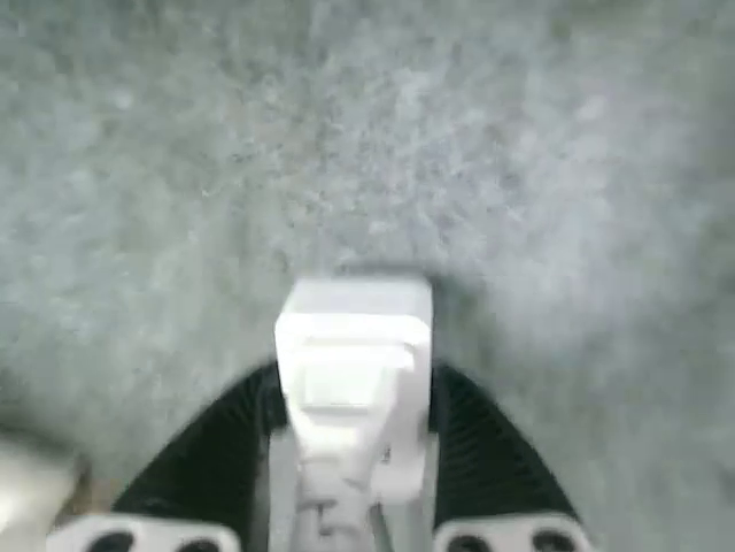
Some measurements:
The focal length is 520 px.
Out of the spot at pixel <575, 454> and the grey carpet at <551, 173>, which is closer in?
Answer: The grey carpet at <551, 173>
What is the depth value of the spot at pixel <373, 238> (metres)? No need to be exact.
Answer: 0.11 m
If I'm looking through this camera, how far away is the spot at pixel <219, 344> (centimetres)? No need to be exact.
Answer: 14 cm
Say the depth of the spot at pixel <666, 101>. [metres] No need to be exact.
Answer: 0.09 m
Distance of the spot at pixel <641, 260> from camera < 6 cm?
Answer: No
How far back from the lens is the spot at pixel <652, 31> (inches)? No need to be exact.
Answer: 3 in
